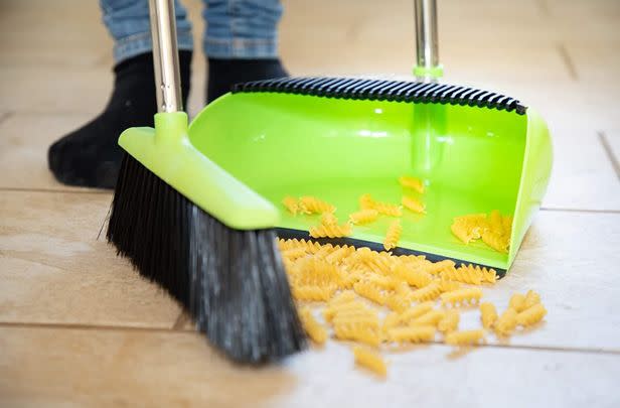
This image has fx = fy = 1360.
- How long is the black rubber edge at pixel (384,91), measured along its longest visible side?
- 25.5cm
- Which of the two, the green broom head or the black rubber edge at pixel (384,91), is further from the camera?
- The black rubber edge
